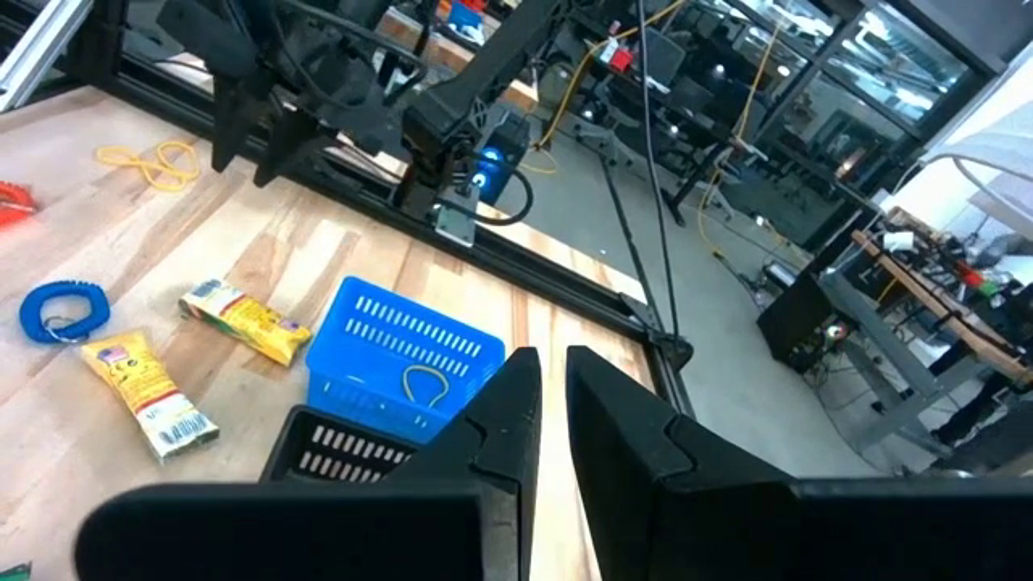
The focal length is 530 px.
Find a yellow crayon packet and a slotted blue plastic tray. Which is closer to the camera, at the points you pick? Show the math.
Yellow crayon packet: at (217, 304), depth ~ 40.1 cm
Slotted blue plastic tray: at (381, 336), depth ~ 46.8 cm
Depths: 40.1 < 46.8
Answer: yellow crayon packet
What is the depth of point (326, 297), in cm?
49.2
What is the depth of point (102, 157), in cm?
48.0
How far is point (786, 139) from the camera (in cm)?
410.4
